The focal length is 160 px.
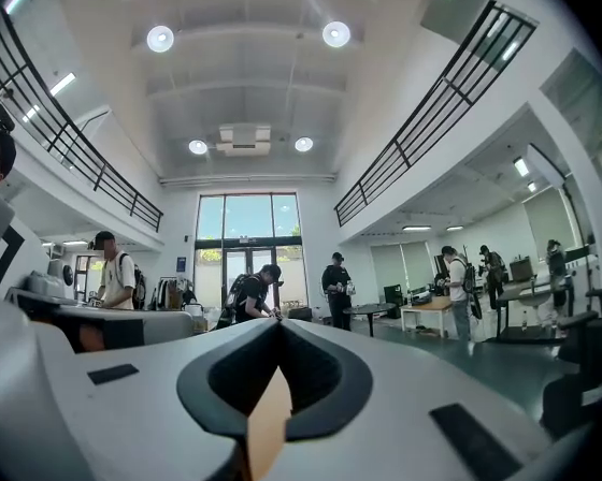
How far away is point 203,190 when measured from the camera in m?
4.33

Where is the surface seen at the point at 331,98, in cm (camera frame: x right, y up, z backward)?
(85.3, 357.0, -329.8)

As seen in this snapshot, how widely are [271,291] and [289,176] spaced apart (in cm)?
333.4

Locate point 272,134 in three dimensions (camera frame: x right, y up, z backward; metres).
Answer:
(-0.761, 3.031, -4.085)

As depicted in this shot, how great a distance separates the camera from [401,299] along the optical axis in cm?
441.0

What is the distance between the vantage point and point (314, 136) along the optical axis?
171.56 inches

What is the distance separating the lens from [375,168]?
3166mm

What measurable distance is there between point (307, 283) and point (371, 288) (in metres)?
1.93

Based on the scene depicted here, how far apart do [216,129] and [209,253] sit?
348.5 centimetres

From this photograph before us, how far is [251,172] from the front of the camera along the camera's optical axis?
4532 mm

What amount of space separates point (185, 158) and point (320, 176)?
436.2 centimetres

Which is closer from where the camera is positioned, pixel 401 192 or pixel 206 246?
pixel 401 192

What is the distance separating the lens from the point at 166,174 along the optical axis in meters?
3.94

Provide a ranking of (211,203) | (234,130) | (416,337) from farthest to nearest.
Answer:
(211,203) > (234,130) > (416,337)

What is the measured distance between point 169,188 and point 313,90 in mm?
5009

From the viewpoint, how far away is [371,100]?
2.73 meters

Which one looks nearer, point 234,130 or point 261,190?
point 234,130

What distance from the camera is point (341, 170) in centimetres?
453.7

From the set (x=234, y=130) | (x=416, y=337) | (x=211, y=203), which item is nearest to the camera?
(x=416, y=337)

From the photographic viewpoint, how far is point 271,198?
16.242ft

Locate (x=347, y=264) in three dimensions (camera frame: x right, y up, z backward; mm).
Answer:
(1340, -689, -4569)

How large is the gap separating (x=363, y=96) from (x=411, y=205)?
104.98 inches

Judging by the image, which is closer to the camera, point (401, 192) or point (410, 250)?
point (401, 192)
